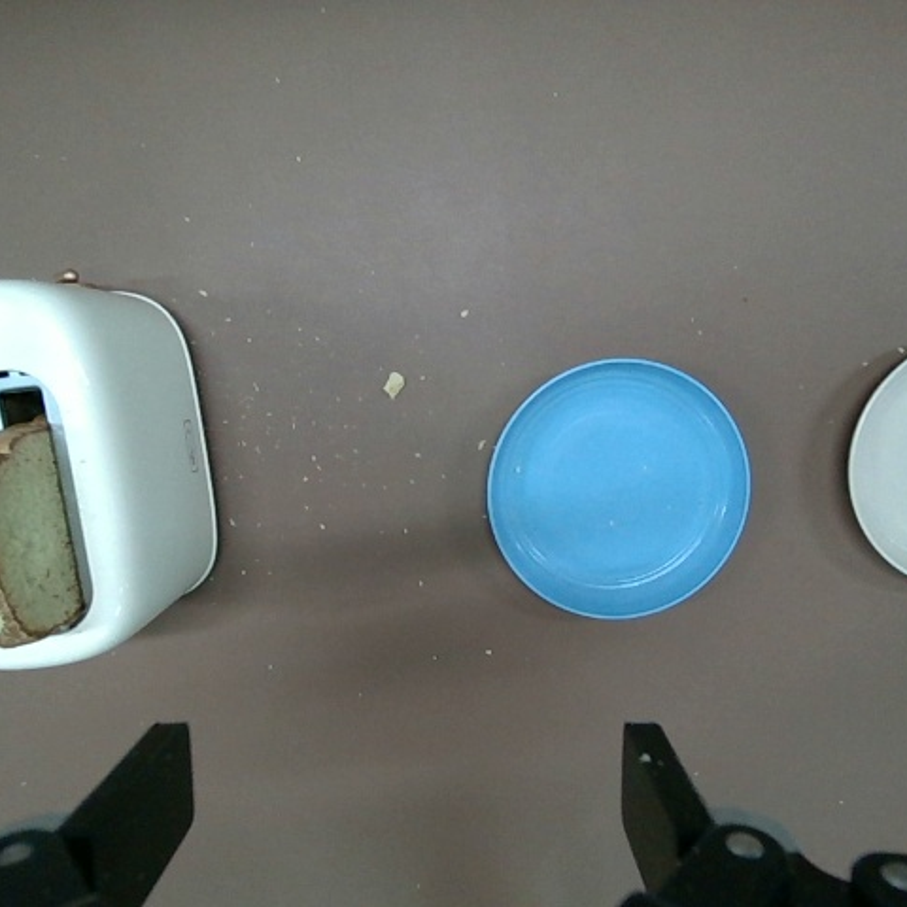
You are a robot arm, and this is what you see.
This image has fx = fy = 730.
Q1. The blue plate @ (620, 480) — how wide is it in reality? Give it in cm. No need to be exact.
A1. 20cm

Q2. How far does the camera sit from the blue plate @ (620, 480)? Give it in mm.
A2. 568mm

